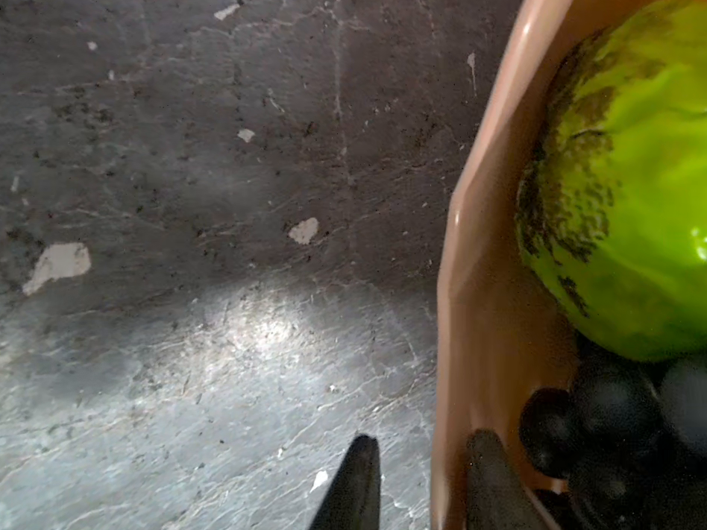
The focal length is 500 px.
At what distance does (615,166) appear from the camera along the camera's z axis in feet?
0.269

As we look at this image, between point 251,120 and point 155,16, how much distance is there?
28 millimetres

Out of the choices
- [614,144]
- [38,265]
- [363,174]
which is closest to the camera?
[614,144]

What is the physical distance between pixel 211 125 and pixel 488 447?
0.086 metres

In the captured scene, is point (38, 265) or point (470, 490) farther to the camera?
point (38, 265)

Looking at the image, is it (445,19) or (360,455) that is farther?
(445,19)

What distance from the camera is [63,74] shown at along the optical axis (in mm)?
105

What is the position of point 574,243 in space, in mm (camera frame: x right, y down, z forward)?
(43, -4, 92)

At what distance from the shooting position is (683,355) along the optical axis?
8.6 centimetres

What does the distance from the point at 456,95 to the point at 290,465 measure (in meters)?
0.109

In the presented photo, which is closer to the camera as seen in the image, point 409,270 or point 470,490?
point 470,490

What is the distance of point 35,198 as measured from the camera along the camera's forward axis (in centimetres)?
11.1

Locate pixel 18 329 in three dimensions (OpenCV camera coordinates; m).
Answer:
(-0.068, 0.011, 0.117)

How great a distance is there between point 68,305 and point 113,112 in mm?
40

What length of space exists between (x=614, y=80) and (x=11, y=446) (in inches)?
5.64

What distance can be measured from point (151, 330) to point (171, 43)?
6.1 centimetres

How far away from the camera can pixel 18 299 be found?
0.115 metres

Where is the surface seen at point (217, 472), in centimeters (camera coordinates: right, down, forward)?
(-3.4, 4.9, 14.6)

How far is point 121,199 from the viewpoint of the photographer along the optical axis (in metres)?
0.116

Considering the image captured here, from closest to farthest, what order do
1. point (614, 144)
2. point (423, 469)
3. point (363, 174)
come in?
point (614, 144) < point (363, 174) < point (423, 469)

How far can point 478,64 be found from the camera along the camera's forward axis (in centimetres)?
13.8

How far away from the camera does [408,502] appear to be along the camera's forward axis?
0.581ft

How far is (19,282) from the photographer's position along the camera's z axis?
4.51 inches
